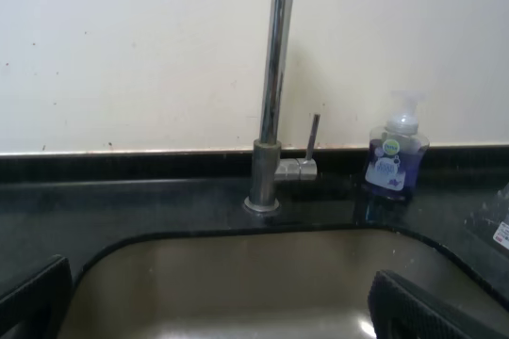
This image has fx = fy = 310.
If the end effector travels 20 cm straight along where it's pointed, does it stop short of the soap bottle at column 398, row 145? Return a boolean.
True
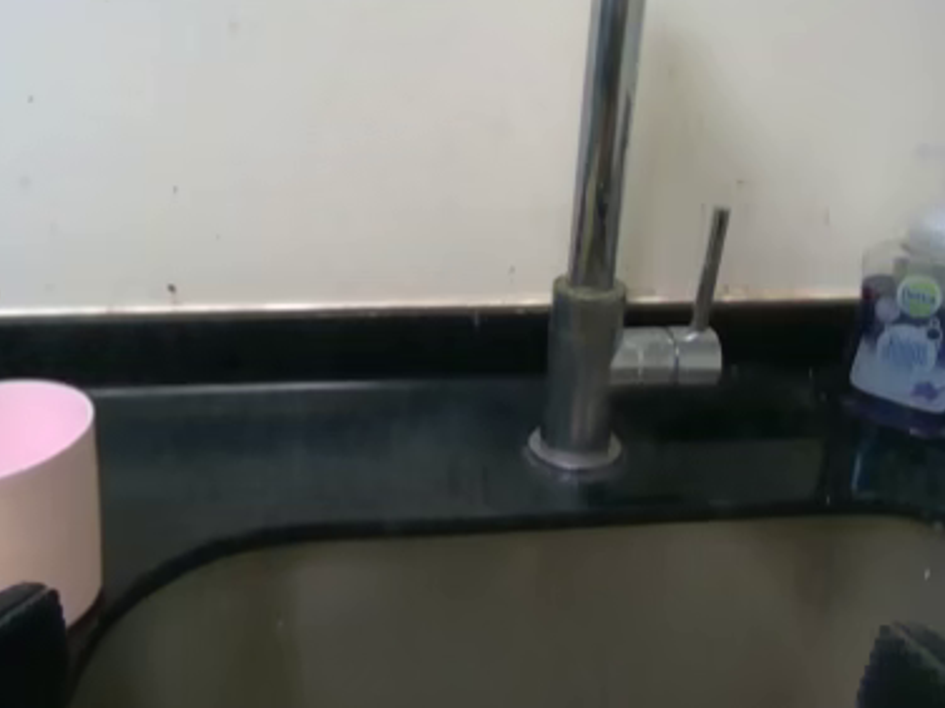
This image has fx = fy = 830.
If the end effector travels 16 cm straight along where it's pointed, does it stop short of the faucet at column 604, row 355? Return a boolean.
True
